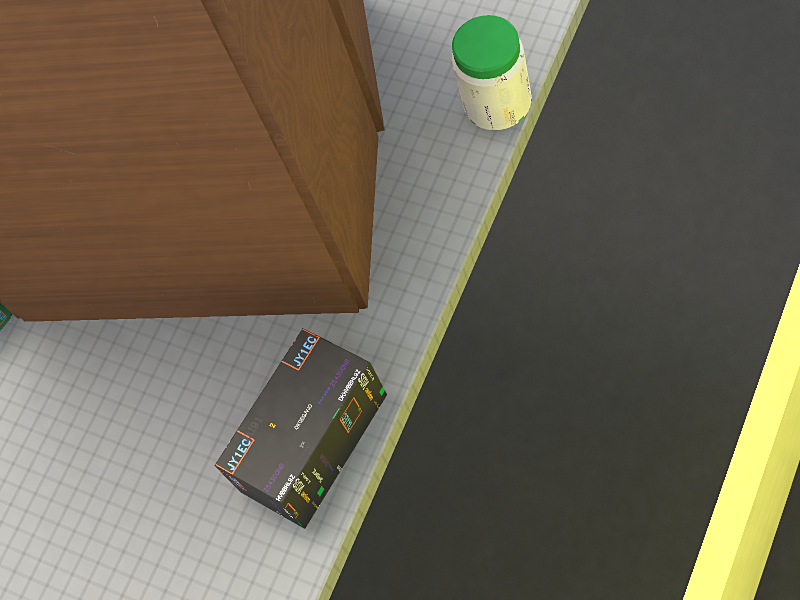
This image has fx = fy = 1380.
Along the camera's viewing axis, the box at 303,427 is 1.048m out.
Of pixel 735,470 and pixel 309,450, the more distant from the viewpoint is pixel 309,450.
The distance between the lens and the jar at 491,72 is 1.128m.
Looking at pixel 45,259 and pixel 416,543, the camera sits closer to pixel 45,259.
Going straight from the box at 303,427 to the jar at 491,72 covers 0.328m.
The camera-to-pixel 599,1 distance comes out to 2.364m.
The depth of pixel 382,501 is 2.067m.
